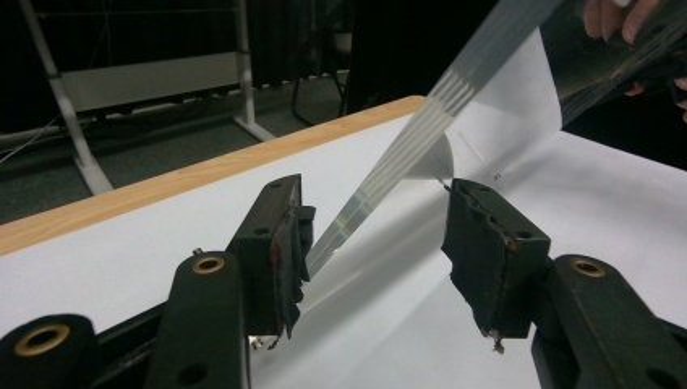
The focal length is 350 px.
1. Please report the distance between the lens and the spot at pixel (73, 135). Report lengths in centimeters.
135.7
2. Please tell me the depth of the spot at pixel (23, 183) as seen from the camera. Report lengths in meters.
1.366
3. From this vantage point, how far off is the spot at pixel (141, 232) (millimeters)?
293
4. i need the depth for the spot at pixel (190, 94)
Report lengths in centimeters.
203.2
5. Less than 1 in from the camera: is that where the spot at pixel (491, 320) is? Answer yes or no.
No
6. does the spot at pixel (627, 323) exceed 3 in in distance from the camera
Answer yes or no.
No
